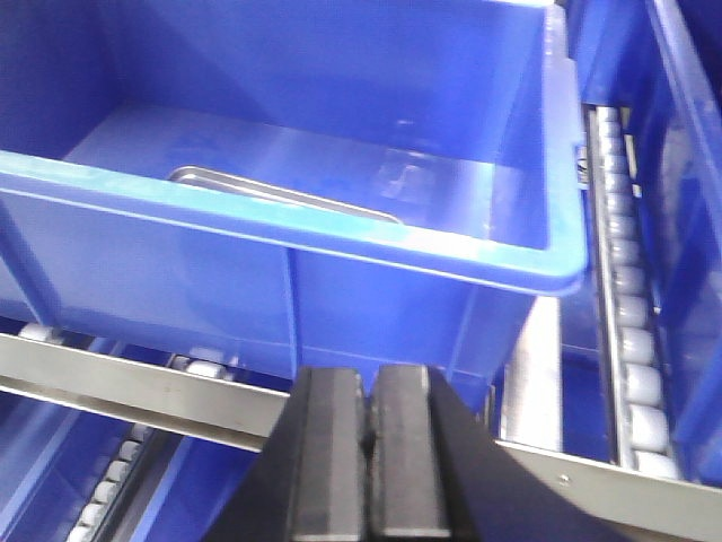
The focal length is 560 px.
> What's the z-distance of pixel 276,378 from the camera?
43.9 cm
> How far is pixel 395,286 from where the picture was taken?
29.8 cm
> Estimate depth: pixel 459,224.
53.6 cm
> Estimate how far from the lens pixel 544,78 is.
39.0 cm
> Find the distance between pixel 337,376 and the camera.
10.9 cm
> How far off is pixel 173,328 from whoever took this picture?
38.7 cm
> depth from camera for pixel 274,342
37.2 cm
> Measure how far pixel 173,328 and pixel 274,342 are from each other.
7.4 cm
